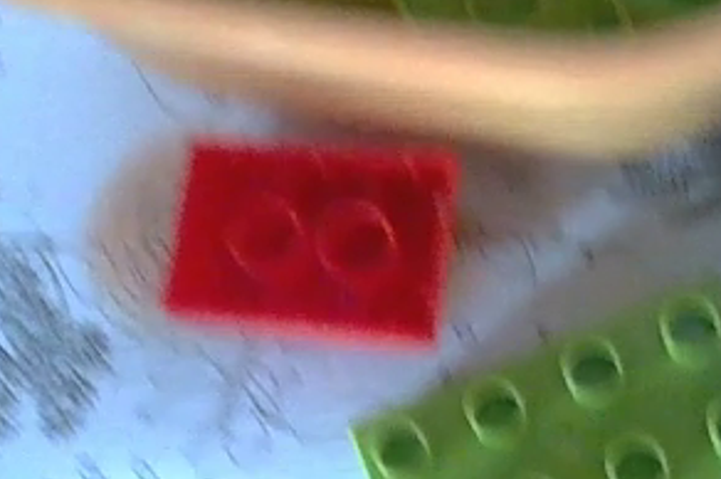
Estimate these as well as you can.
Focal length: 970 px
If the items were listed from top to bottom as they appear in the image, would the red brick at <312, 238> come after the green brick at <579, 435>?
no

Is the red brick at <312, 238> the wrong answer to 'which is more to the left in this image, the red brick at <312, 238> or the green brick at <579, 435>?'
no

A cursor meant for the green brick at <579, 435> was placed on the red brick at <312, 238> by mistake. Which direction, as seen in this photo, corrects it: right or left?
right

